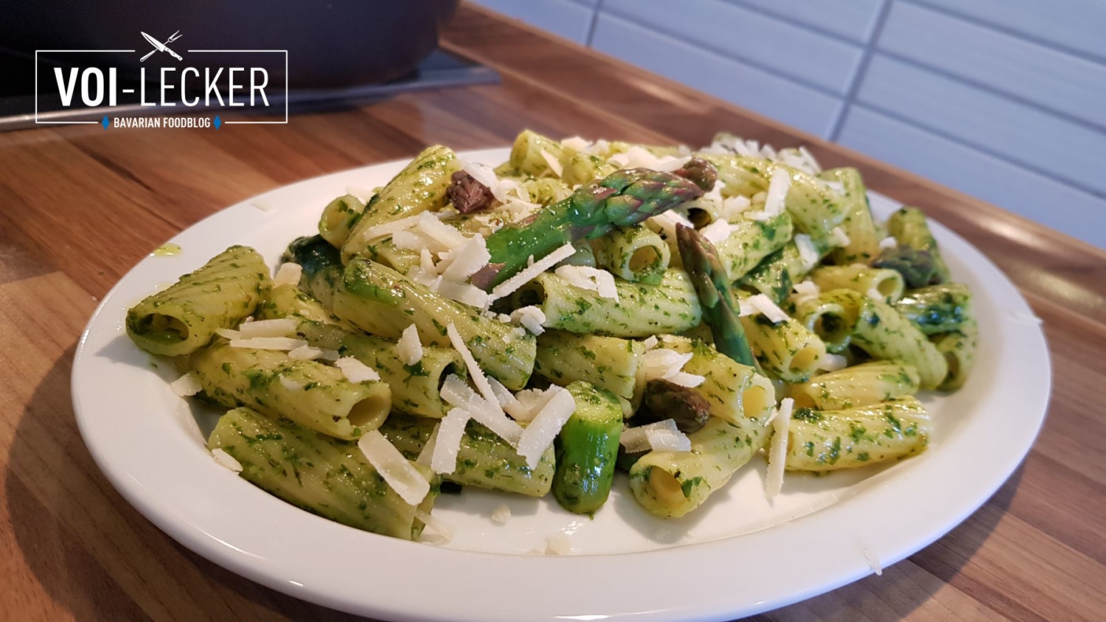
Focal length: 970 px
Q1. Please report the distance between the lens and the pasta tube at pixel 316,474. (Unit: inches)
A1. About 8.0 inches.

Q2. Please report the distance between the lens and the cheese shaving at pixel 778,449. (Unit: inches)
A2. About 9.4 inches.

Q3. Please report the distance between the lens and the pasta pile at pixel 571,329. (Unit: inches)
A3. About 9.3 inches.

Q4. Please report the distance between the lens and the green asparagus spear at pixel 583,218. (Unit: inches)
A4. About 9.7 inches.

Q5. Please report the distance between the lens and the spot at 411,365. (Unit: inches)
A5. About 8.4 inches.

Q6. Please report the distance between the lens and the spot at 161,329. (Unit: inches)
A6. About 8.7 inches.

